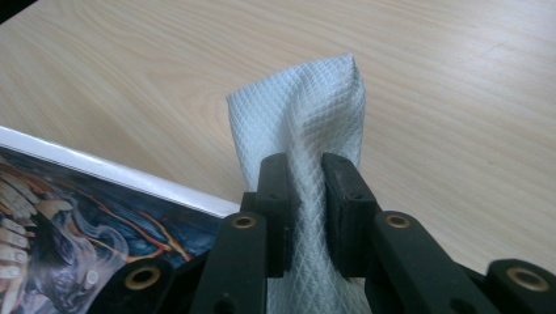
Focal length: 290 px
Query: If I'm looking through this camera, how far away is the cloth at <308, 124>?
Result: About 9.2 centimetres
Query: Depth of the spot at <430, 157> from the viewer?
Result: About 17.9 centimetres
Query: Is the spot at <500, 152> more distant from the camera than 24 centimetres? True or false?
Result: False
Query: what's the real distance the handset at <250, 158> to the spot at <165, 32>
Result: No handset visible
